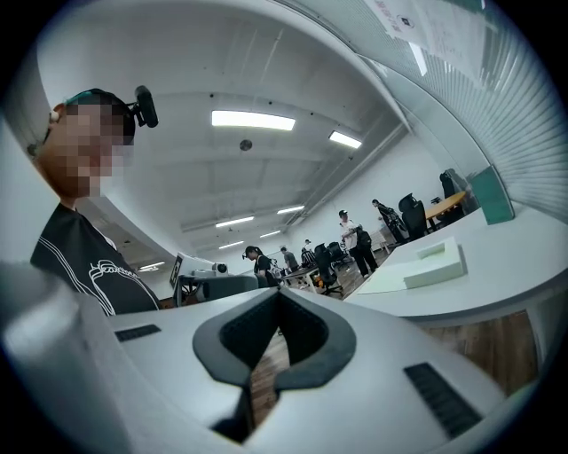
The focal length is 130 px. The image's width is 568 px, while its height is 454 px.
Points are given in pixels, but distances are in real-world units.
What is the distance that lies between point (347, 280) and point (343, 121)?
4.398 m

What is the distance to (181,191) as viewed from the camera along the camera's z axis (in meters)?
3.270

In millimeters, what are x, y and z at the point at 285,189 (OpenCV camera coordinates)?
(54, -1579, 5377)

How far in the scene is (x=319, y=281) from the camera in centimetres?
276.7

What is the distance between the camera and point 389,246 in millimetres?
3746

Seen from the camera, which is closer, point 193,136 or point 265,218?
point 193,136

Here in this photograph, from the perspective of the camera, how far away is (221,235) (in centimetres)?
639.3

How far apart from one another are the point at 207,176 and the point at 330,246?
16.811ft

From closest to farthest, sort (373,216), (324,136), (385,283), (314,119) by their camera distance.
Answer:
1. (385,283)
2. (314,119)
3. (324,136)
4. (373,216)

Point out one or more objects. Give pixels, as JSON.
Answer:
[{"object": "box", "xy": [434, 263]}]

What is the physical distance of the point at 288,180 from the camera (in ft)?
16.339

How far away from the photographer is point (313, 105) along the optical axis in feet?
7.494

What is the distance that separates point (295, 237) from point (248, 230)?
2.606 meters

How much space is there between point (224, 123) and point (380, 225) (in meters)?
5.131

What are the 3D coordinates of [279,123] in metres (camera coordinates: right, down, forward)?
(-0.075, -1.602, 1.760)

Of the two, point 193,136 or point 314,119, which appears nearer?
point 193,136

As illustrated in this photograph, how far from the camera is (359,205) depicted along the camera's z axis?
4.681 meters

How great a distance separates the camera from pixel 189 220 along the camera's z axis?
15.041ft
